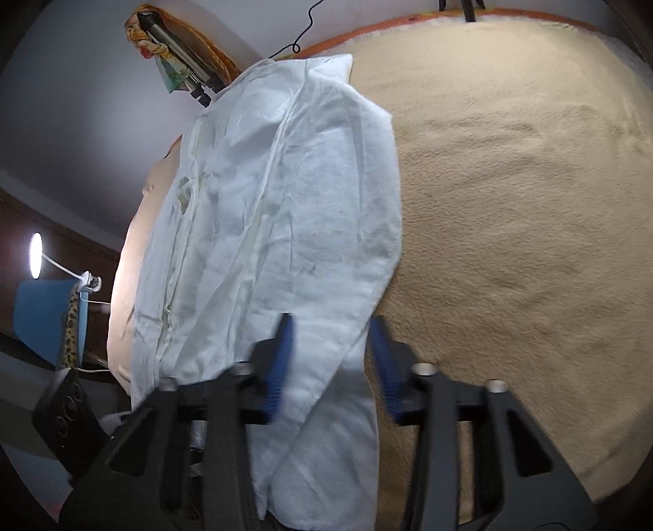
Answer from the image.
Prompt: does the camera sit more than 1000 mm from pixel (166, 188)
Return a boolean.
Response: False

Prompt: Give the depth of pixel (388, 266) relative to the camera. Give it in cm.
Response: 14.2 cm

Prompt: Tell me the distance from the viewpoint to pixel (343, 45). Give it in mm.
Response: 297 mm

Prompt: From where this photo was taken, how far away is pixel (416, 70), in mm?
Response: 197 mm

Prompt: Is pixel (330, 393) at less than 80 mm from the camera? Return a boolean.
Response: False

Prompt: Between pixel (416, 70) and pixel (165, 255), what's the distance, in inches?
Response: 14.5 in

